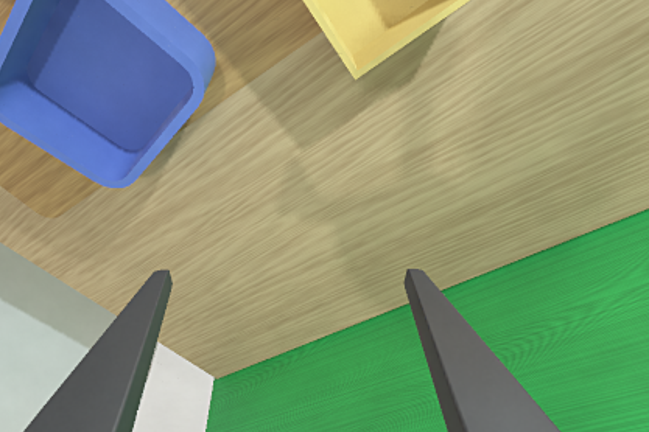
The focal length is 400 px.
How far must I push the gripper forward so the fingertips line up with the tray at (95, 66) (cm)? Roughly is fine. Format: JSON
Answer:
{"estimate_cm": 22}
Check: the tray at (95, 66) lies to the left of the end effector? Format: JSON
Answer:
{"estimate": true}
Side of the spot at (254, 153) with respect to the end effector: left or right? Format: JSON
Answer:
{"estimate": "left"}
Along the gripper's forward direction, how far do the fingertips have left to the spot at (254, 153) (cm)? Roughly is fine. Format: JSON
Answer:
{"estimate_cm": 22}
